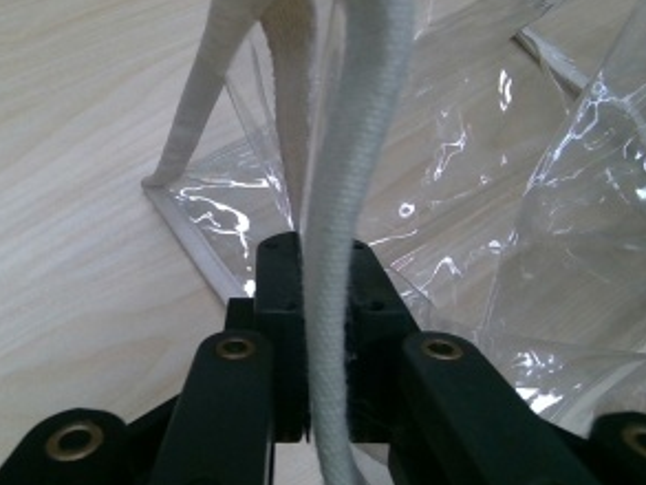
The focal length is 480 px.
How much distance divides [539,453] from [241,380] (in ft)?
0.12

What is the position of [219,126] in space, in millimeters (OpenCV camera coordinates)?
(-54, -60, 244)

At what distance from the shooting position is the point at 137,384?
193 millimetres

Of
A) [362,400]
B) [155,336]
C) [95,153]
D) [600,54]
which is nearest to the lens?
[362,400]

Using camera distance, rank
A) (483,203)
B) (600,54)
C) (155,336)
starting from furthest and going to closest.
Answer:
(600,54) > (483,203) > (155,336)

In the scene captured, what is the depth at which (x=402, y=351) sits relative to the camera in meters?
0.08

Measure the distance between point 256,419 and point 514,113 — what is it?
0.28 m

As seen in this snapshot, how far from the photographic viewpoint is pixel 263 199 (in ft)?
0.77

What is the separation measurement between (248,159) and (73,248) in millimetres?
94

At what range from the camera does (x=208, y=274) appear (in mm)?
214

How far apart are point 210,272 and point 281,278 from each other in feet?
0.42

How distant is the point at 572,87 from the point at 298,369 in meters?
0.30

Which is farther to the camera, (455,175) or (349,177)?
(455,175)

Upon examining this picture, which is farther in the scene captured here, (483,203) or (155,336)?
(483,203)

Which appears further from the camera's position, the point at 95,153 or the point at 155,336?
the point at 95,153

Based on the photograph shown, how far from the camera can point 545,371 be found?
10.22 inches

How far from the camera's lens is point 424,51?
0.29 m

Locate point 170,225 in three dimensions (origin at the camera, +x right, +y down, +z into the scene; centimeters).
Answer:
(-7.1, -0.8, 21.8)

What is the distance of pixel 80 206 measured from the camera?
0.21 m

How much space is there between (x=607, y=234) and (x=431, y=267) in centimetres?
11.2

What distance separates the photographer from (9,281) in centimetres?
19.4

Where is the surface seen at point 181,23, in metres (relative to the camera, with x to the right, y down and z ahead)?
(-0.079, -0.123, 0.262)

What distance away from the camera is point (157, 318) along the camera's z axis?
20.4cm
